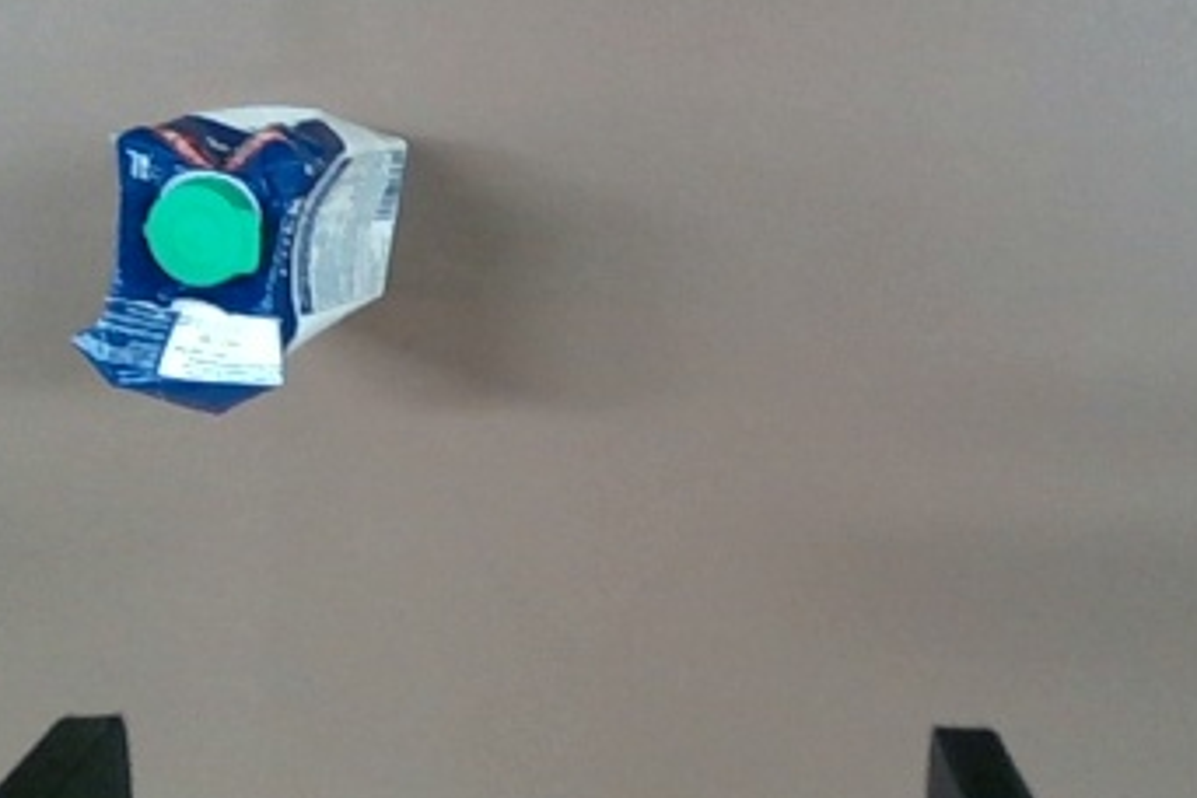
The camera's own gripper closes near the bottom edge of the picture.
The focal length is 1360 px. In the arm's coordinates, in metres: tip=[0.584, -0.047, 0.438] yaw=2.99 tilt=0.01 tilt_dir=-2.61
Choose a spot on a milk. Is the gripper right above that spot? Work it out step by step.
Milk: pixel (232, 267)
Where the gripper would land: (590, 293)
Gap right in the picture ≈ -0.102 m
Gap up in the picture ≈ 0.035 m
Picture right, in the arm's axes = (cos(yaw), sin(yaw)) = (cos(2.99), sin(2.99)) = (-0.989, 0.151)
Picture up, in the arm's axes = (-sin(yaw), cos(yaw)) = (-0.151, -0.989)
Move = gap right × picture right + gap up × picture up = -0.102 × (-0.989, 0.151) + 0.035 × (-0.151, -0.989) = (0.096, -0.050) m
Target = tip + move = (0.584, -0.047) + (0.096, -0.050) = (0.680, -0.097) m
Length of the move = √(0.096² + (-0.050)²) = 0.108 m
Lined up (within 0.02 m)? 0.108 ≥ 0.02, so no
